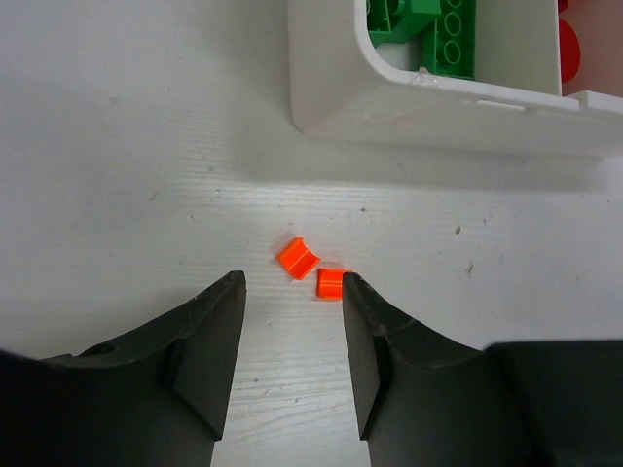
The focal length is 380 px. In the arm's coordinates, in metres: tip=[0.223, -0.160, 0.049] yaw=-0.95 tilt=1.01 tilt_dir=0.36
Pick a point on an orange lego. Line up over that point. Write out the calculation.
Orange lego: pixel (297, 260)
Spot straight below the gripper: (267, 277)
Offset right in the image ≈ 0.014 m
Offset up in the image ≈ 0.008 m
Image right, in the arm's axes = (cos(yaw), sin(yaw)) = (cos(-0.95), sin(-0.95)) = (0.582, -0.813)
Image up, in the arm's axes = (-sin(yaw), cos(yaw)) = (0.813, 0.582)
Move = offset right × image right + offset up × image up = 0.014 × (0.582, -0.813) + 0.008 × (0.813, 0.582) = (0.015, -0.007) m
New position = tip + move = (0.223, -0.160) + (0.015, -0.007) = (0.238, -0.167) m
Length of the move = √(0.015² + (-0.007)²) = 0.017 m
Lined up already (within 0.02 m)? 0.017 < 0.02, so yes
